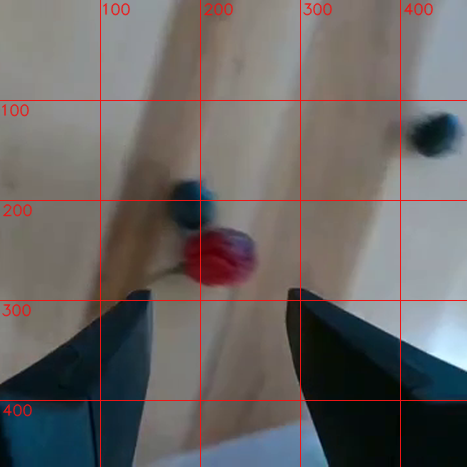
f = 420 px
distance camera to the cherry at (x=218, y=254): 4.9 inches.
